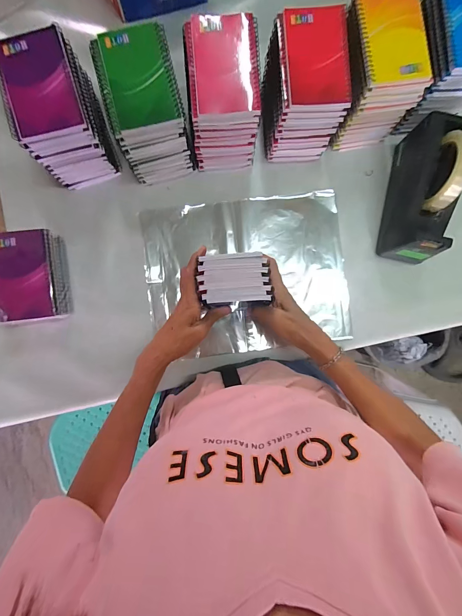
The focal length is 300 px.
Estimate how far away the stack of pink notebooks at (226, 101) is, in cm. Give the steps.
Edge pixels: (218, 14), (229, 170)
Actual size ≈ 23.1 cm
Apparent size = √((229 - 218)² + (170 - 14)²) = 156 px
Depth = focal length · actual size / apparent size = 300 · 23.1 / 156 = 44.4 cm
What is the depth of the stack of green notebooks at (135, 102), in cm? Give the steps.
Edge pixels: (124, 25), (163, 181)
Actual size ≈ 23.6 cm
Apparent size = √((163 - 124)² + (181 - 25)²) = 161 px
Depth = focal length · actual size / apparent size = 300 · 23.6 / 161 = 44.0 cm
